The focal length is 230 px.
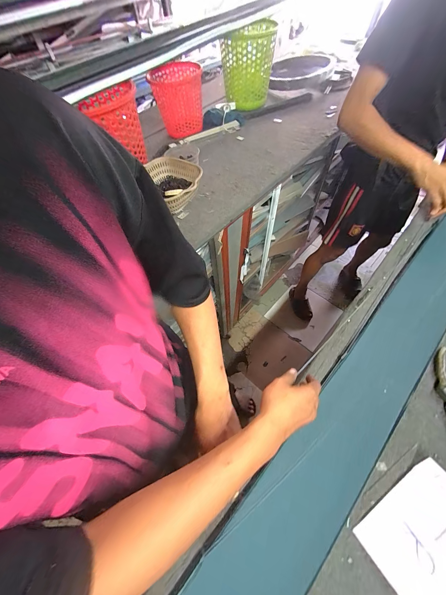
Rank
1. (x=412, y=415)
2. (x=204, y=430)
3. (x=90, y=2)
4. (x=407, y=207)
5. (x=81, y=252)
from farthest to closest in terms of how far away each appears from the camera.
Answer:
(x=90, y=2) > (x=407, y=207) > (x=412, y=415) > (x=204, y=430) > (x=81, y=252)

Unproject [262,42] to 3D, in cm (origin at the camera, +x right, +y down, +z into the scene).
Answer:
(14.6, -93.2, 84.7)

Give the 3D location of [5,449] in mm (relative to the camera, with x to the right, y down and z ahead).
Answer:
(-175, 122, 186)

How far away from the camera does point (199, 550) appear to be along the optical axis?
1.316ft

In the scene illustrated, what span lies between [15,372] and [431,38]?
1.09m

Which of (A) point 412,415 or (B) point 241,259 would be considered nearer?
(A) point 412,415

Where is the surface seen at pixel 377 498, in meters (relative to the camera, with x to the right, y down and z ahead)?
(0.280, 0.364, 0.419)

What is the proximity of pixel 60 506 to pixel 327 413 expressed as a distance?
0.47m

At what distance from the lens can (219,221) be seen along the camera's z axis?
690 mm

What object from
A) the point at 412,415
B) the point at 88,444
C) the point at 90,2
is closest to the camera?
the point at 88,444

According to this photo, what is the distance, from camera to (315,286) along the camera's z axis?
1.79m

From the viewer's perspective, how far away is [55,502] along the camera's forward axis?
0.791 feet

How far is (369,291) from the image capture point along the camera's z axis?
2.158 ft

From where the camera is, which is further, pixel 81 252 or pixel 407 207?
pixel 407 207

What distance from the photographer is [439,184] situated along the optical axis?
63.9cm

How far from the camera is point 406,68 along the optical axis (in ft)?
2.26

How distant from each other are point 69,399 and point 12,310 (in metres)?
0.10

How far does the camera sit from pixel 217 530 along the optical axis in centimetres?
41.9

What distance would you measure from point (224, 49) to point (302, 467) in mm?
1348

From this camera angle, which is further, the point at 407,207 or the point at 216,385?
the point at 407,207

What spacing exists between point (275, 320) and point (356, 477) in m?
1.25

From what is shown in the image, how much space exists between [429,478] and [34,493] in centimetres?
59.5

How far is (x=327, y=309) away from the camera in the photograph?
5.464 ft
